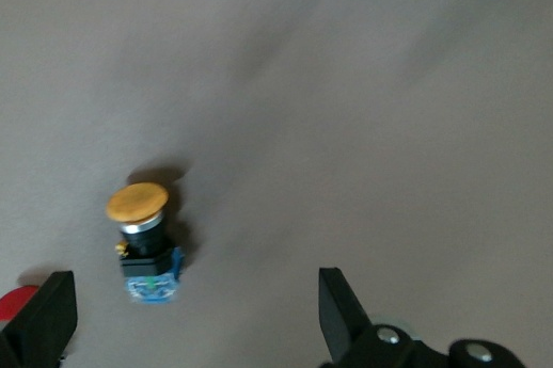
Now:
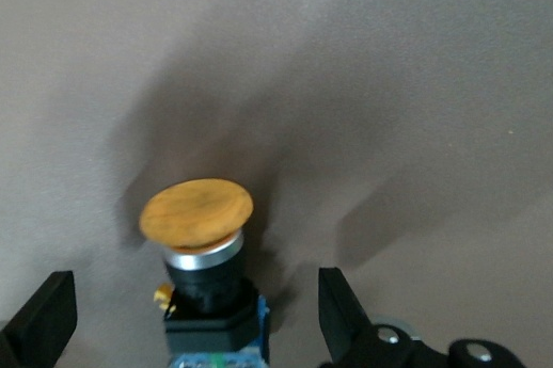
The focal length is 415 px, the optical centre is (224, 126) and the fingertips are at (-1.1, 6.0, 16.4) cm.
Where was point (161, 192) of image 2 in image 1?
[118, 191]
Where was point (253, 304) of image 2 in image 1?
[170, 251]
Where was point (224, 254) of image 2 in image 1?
[152, 224]
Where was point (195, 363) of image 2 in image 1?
[139, 282]
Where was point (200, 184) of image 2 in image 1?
[139, 186]
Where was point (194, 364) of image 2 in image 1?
[138, 282]
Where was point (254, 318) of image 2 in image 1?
[169, 257]
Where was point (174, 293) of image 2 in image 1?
[128, 245]
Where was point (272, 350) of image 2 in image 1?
[182, 275]
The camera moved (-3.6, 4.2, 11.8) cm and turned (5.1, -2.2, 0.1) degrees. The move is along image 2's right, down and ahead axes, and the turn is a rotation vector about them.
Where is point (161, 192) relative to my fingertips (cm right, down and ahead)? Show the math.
In image 1: (118, 191)
Lens distortion: small
Corrected for the turn = (118, 191) rotated by (-5.1, 2.2, -0.1) degrees = (133, 229)
Parallax in y = 229 − 192 = 37 px
Pixels from centre = 229 − 126 = 103 px
Depth = (focal length × move down − pixels from centre × move ahead) / parallax = (415 × 4.2 − 103 × 11.8) / 37 = (1743 − 1215.4) / 37 = 527.6 / 37 = 14.3 cm
Right of the camera = (x − centre x) × depth / focal length = (161 − 224) × 14.3 / 415 = -2.2 cm
Down from the camera = (y − centre y) × depth / focal length = (192 − 126) × 14.3 / 415 = 2.3 cm
Offset = (right, down, depth) − fingertips = (-2.2, 2.3, 14.3) − (-1.1, 6.0, 16.4) = (-1.1, -3.7, -2.1) cm
Between the fingers? no
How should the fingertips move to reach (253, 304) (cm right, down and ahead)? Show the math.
In image 1: (170, 251)
Lens distortion: small
Corrected for the turn = (170, 251) rotated by (-5.1, 2.2, -0.1) degrees = (185, 292)
Parallax in x = 185 − 253 = -68 px
Pixels from centre = 185 − 224 = -39 px
Depth = (focal length × move right − pixels from centre × move ahead) / parallax = (415 × (-3.6) − (-39) × 11.8) / (-68) = (-1494 − (-460.2)) / (-68) = -1033.8 / (-68) = 15.2 cm
Right of the camera = (x − centre x) × depth / focal length = (253 − 224) × 15.2 / 415 = 1.1 cm
Down from the camera = (y − centre y) × depth / focal length = (304 − 126) × 15.2 / 415 = 6.5 cm
Offset = (right, down, depth) − fingertips = (1.1, 6.5, 15.2) − (-1.1, 6.0, 16.4) = (2.2, 0.5, -1.2) cm
Between the fingers? maybe
